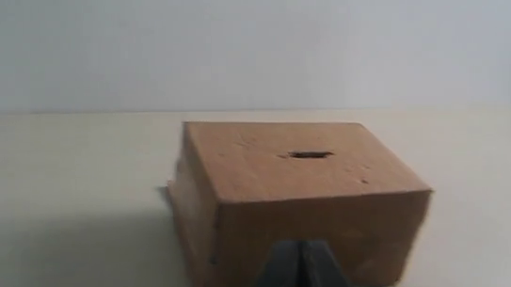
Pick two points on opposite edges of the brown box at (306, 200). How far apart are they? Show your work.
Actual size: about 22.8 cm
Edges: (175, 220), (424, 183)
Size in pixels = sqrt((424 - 175)^2 + (220 - 183)^2) = 252 px
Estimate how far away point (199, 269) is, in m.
0.37
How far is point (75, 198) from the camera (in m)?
0.47
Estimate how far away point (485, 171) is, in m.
0.70
